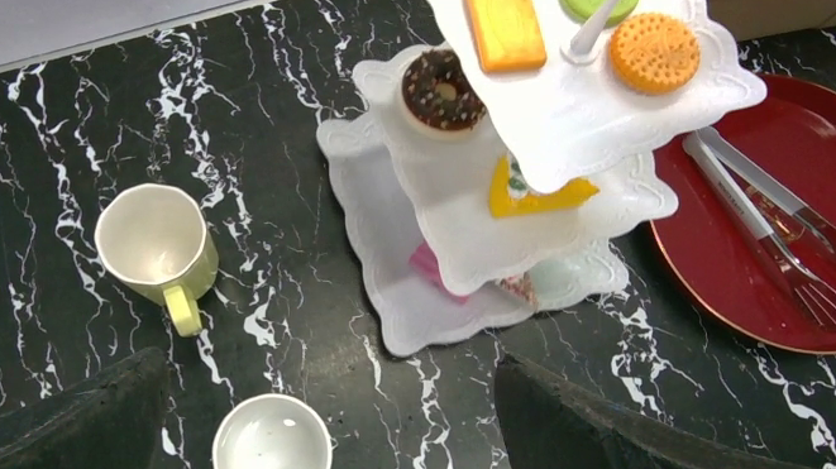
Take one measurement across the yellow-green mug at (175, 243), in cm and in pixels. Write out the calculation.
Physical size: about 7.7 cm
Edges: (134, 290), (202, 214)
Size in pixels = sqrt((202 - 134)^2 + (290 - 214)^2) = 102 px
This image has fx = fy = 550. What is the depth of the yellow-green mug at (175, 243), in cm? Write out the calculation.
Distance from the camera = focal length * physical size / size in pixels = 550 * 7.7 / 102 = 41.5 cm
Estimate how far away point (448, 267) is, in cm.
38.6
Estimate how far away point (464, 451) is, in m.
0.495
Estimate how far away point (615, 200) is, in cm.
40.6
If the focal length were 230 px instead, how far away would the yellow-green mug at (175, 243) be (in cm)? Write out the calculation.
Distance from the camera = focal length * physical size / size in pixels = 230 * 7.7 / 102 = 17.4 cm
